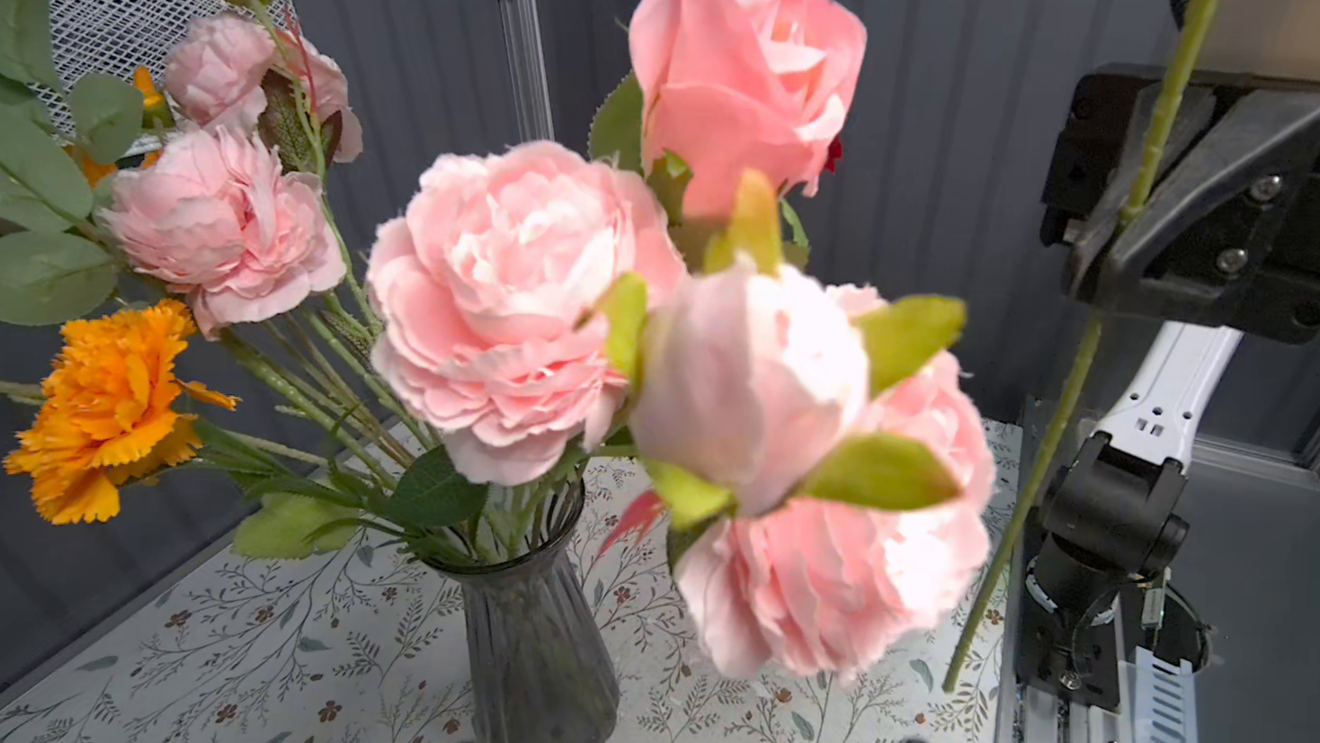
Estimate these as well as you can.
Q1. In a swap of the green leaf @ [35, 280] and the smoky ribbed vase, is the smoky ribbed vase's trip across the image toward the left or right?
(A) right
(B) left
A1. (B)

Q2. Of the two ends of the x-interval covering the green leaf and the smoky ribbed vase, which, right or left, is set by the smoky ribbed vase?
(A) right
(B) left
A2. (A)

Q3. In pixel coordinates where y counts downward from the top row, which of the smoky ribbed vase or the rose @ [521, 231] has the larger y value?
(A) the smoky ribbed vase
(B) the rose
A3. (A)

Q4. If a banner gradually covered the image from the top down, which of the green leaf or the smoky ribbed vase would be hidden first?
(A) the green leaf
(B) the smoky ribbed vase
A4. (A)

